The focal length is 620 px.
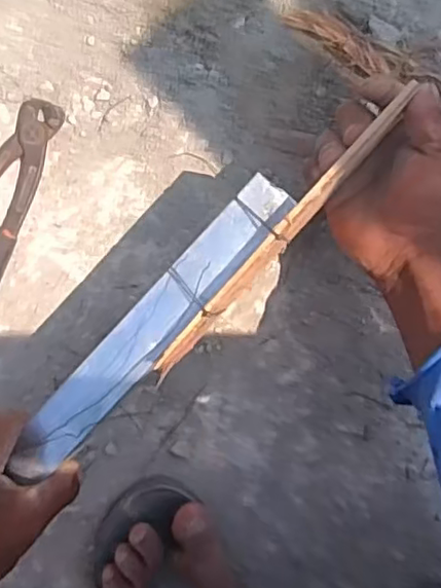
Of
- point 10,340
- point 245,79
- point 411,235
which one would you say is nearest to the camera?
point 411,235

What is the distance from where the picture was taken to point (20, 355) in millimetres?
512

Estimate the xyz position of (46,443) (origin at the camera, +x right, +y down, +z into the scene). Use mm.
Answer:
(-110, 90, 417)

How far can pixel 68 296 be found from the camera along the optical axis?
1.649 ft

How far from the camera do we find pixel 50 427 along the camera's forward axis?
1.361 feet

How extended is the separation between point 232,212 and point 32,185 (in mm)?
177

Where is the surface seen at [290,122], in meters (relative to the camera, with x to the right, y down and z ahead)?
(0.055, -0.134, 0.469)

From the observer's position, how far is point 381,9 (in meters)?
0.453

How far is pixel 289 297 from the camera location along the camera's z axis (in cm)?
49.7

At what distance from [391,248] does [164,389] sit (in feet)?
0.727

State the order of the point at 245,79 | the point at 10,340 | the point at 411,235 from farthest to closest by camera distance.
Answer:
the point at 10,340 > the point at 245,79 > the point at 411,235

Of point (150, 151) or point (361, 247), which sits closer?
point (361, 247)

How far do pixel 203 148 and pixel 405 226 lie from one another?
0.178 metres

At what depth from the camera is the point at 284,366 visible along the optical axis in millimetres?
508

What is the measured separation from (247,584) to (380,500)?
0.123 m

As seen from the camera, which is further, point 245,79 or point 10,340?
point 10,340

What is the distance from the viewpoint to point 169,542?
20.11 inches

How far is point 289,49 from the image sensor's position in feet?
1.508

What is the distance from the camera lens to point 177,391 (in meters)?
0.514

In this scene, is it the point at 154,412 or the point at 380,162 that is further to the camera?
the point at 154,412

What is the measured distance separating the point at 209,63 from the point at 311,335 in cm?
22.7

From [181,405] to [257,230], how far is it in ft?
0.610

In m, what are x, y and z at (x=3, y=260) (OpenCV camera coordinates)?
(-0.167, -0.027, 0.477)
